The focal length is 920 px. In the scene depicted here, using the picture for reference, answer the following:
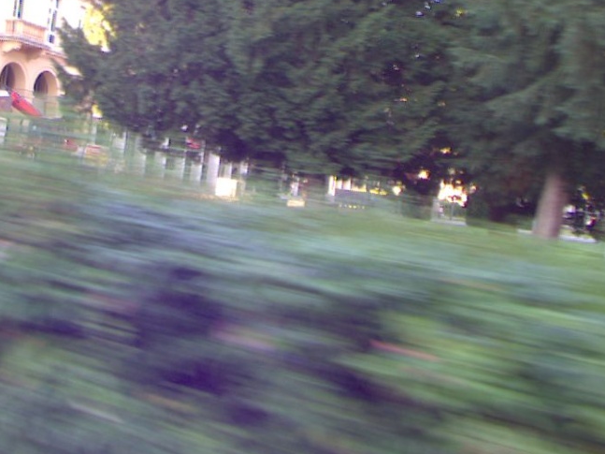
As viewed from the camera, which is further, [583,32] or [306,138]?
[306,138]

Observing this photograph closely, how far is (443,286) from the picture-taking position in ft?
7.50

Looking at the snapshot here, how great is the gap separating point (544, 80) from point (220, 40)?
6.48 m

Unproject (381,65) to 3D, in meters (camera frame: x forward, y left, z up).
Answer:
(19.18, -1.53, 3.18)

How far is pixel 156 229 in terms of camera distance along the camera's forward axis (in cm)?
258

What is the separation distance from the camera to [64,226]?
229cm

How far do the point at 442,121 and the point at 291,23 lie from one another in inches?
177

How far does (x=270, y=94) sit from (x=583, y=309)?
16.4 metres

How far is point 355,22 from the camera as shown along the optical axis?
19.6m

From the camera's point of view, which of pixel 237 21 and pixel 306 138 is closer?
pixel 237 21

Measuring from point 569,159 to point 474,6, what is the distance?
3.95 metres

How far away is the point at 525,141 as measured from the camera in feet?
65.0

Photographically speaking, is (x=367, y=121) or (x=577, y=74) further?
(x=367, y=121)

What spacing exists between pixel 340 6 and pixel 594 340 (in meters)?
16.5

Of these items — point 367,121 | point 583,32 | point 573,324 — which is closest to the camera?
point 573,324

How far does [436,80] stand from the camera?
22.9 metres

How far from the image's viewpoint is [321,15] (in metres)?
18.2

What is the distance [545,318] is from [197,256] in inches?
31.7

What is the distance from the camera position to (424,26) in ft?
65.5

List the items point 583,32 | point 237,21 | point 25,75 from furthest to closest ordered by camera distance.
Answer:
point 25,75 → point 237,21 → point 583,32

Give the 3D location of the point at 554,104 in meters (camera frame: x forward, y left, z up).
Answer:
(16.89, -4.26, 2.07)

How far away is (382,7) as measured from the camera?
2057cm

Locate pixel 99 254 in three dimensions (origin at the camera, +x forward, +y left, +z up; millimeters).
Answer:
(2238, 501, -67)
